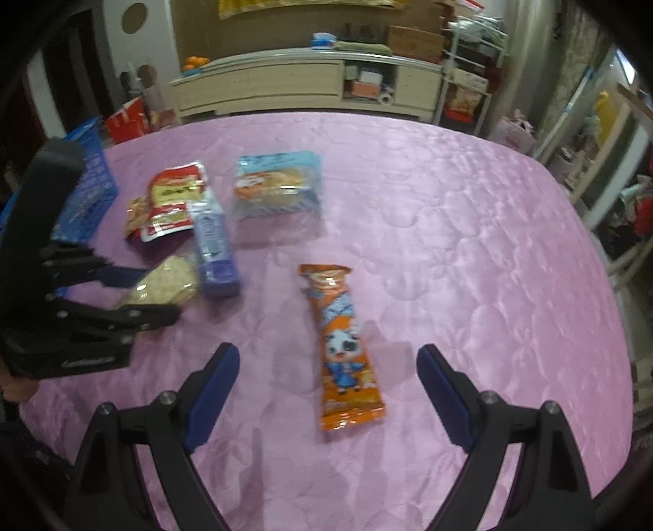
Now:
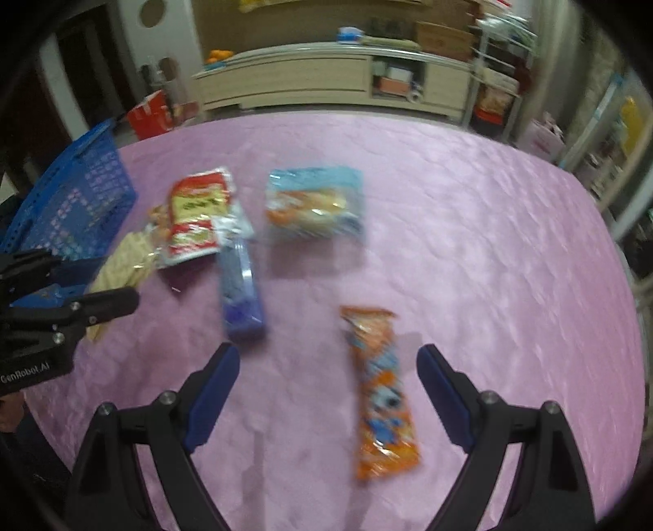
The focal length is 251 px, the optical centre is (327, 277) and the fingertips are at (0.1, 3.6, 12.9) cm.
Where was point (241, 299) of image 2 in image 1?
[211, 262]
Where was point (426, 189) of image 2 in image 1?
[384, 171]
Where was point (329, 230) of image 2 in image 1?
[290, 204]
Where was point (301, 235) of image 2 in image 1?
[265, 210]
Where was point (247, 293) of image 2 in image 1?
[217, 258]
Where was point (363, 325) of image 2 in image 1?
[320, 278]
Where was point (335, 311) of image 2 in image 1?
[295, 271]
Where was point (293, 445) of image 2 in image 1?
[258, 400]
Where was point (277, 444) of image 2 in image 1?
[243, 399]
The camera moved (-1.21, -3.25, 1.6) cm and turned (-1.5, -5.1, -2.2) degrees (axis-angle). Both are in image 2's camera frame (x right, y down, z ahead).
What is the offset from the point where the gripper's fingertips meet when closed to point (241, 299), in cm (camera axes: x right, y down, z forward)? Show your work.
Match in image 1: (211, 262)
Lens distortion: small
With the camera's turn undone = (211, 262) rotated by (1.5, 5.1, 2.2) degrees = (238, 252)
Parallax in y = 252 − 299 = -47 px
Pixels from centre = 252 − 277 = -25 px
Depth = (focal length × move down − pixels from centre × move ahead) / parallax = (251 × (-3.25) − (-25) × 1.6) / (-47) = (-815.75 − (-40)) / (-47) = -775.75 / (-47) = 16.5 cm
Right of the camera ≈ -5.9 cm
Down from the camera ≈ 1.5 cm
From the fingertips = (right, down, depth) − fingertips = (-5.9, 1.5, 16.5) − (0.1, 3.6, 12.9) = (-6.0, -2.1, 3.6) cm
Is that point where the fingertips would close? no
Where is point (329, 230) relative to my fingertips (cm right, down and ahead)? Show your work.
Match in image 1: (290, 204)
Lens distortion: too large to triangulate
Depth ≈ 18.3 cm
Right of the camera = (x − centre x) × depth / focal length = (329 − 327) × 18.3 / 251 = 0.1 cm
Down from the camera = (y − centre y) × depth / focal length = (230 − 277) × 18.3 / 251 = -3.4 cm
From the fingertips = (right, down, depth) − fingertips = (0.1, -3.4, 18.3) − (0.1, 3.6, 12.9) = (0.0, -7.0, 5.4) cm
Is that point where the fingertips would close? no
